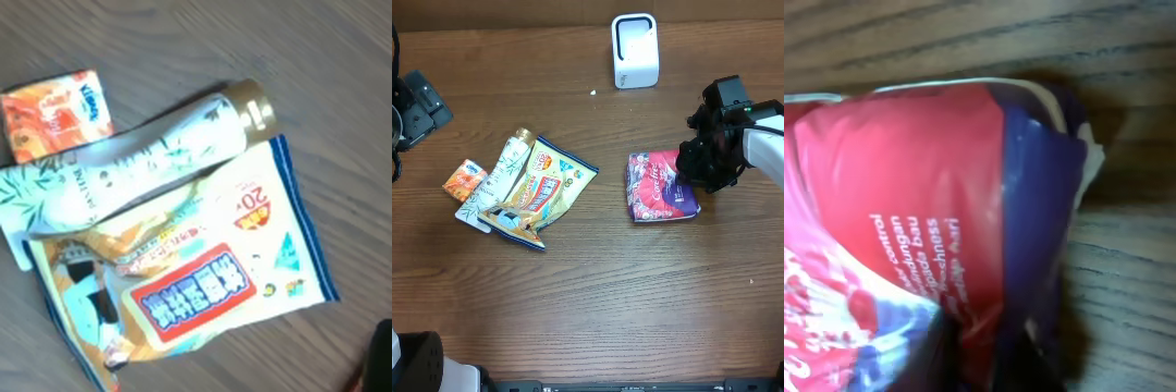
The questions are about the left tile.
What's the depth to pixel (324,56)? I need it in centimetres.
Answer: approx. 49.8 centimetres
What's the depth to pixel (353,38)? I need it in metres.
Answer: approx. 0.505 metres
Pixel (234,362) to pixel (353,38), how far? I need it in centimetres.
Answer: approx. 27.8 centimetres
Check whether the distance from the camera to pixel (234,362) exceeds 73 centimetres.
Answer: no
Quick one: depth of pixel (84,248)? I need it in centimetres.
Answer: approx. 40.4 centimetres
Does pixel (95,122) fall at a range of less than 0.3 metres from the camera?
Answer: no
